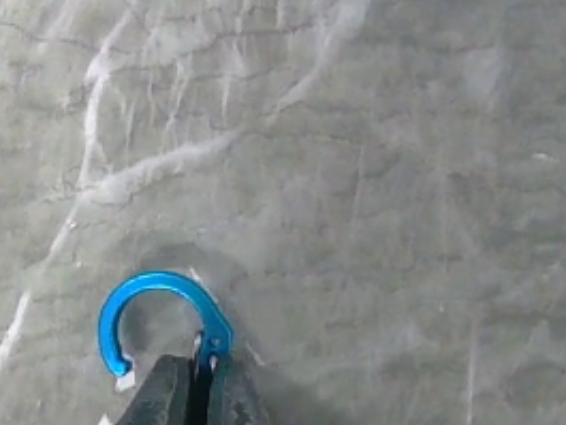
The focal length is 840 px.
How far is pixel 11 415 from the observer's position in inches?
6.15

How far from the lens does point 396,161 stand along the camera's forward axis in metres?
0.16

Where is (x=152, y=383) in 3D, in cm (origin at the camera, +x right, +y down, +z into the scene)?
(-2.0, 2.6, 12.5)

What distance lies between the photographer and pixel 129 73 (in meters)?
0.16

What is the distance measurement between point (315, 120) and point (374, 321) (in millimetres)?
39

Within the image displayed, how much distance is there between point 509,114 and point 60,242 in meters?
0.09

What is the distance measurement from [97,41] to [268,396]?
0.07 meters

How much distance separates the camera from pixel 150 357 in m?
0.16

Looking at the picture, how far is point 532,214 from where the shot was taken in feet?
0.52

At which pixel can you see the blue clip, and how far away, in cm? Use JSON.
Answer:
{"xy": [144, 310], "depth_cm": 15.7}

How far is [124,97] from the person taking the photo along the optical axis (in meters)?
0.16

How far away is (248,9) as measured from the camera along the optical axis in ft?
0.52

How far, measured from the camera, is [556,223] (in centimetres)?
15.7

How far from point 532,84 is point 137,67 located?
73mm

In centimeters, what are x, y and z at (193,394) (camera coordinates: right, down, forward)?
(-1.3, 2.7, 12.3)
